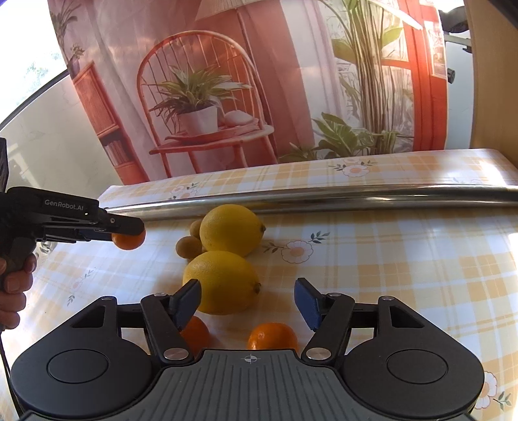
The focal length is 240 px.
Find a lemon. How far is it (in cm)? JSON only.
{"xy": [229, 281], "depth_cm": 17.8}
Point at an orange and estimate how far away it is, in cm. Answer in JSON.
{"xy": [268, 335], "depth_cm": 14.6}
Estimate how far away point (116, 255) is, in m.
0.323
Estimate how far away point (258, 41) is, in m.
0.472
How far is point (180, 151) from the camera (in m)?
0.792
